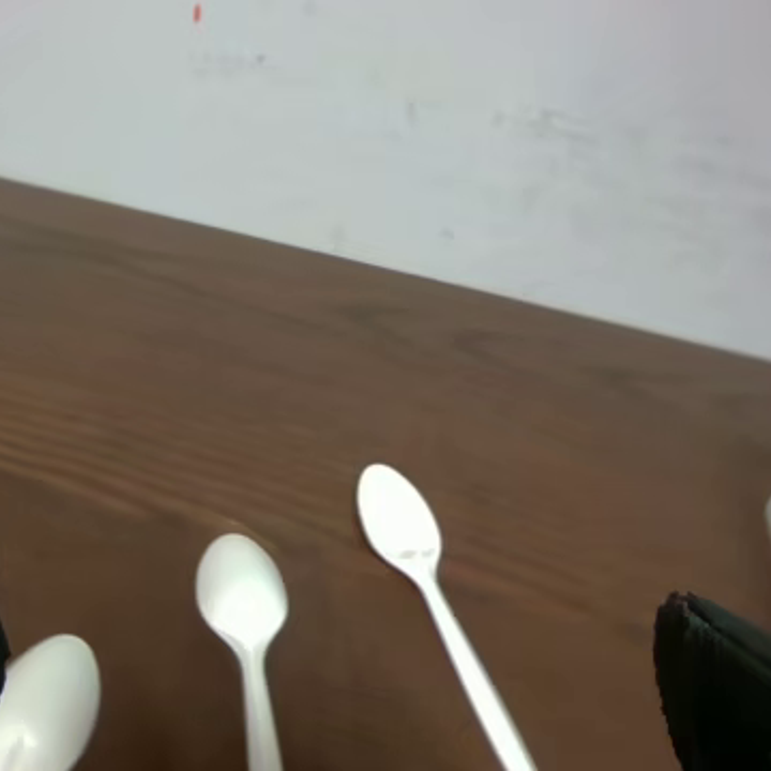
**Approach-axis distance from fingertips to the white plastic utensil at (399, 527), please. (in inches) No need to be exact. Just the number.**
8

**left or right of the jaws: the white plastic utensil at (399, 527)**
right

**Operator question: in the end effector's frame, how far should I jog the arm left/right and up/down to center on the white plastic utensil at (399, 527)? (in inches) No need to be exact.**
1 to the right, 5 down

